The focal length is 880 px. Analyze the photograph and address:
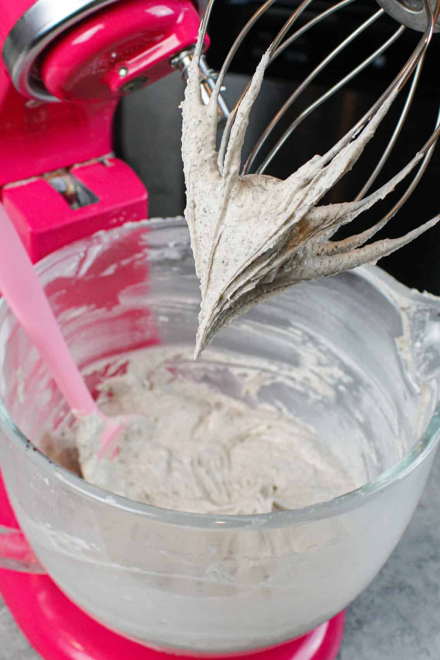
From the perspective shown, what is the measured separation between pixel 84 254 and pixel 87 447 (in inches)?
6.0

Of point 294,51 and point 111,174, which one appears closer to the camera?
point 111,174

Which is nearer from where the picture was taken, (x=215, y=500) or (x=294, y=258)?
(x=294, y=258)

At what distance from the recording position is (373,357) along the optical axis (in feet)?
2.26

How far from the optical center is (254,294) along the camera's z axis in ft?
1.66

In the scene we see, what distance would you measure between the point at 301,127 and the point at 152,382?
101 cm

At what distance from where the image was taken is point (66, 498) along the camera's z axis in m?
0.51

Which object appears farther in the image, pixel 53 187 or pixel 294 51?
pixel 294 51

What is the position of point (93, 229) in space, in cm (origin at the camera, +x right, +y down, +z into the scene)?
(-10, -8, 70)

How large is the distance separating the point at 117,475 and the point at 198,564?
185 mm

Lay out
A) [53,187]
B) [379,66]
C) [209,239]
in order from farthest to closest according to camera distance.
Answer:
[379,66] > [53,187] > [209,239]

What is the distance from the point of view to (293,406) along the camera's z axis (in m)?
0.78

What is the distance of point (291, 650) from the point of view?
60 cm

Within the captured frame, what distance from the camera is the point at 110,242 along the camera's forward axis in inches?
27.6

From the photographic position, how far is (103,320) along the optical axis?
753 millimetres

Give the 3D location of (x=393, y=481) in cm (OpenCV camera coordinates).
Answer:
(10, 8, 50)

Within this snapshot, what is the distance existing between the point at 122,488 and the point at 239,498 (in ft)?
0.30

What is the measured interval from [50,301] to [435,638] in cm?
38

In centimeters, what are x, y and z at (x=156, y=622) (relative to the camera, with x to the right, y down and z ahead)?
(-4, 18, 54)

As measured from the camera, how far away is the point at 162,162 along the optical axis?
175 centimetres

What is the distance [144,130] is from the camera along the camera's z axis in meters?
1.72

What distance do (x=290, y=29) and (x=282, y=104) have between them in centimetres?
14

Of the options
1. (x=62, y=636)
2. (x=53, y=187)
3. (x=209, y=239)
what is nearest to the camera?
(x=209, y=239)
